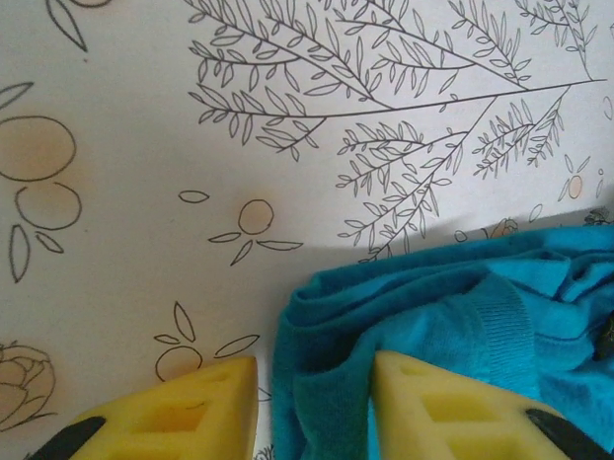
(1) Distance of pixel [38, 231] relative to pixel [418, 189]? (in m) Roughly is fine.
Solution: 0.09 meters.
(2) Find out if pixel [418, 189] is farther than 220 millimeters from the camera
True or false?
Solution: False.
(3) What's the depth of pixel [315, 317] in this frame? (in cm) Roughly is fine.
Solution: 9 centimeters.
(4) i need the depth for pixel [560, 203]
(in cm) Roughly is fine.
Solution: 15 centimeters.
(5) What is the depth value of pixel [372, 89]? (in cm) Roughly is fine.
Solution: 10 centimeters.
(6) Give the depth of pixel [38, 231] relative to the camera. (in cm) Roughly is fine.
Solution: 7 centimeters.
